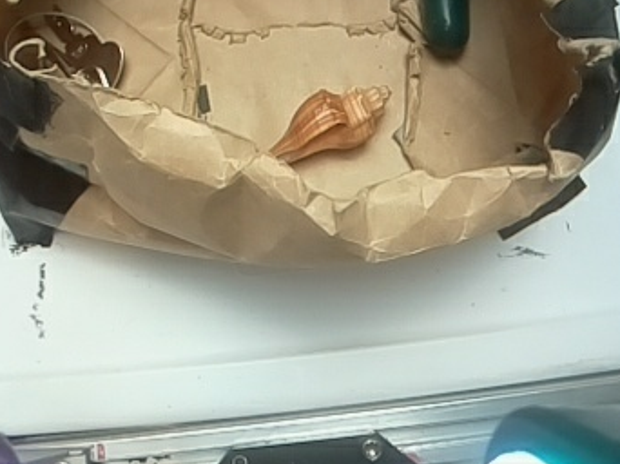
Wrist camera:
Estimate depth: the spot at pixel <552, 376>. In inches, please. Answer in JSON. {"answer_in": 11.7}
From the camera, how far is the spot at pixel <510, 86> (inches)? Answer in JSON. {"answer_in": 11.5}
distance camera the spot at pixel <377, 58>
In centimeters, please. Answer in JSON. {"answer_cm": 30.1}
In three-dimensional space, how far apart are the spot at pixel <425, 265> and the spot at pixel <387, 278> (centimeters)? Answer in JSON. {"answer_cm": 2.0}
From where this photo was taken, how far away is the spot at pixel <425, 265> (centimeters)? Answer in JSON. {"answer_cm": 29.5}
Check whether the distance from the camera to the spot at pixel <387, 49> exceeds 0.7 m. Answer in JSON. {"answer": false}
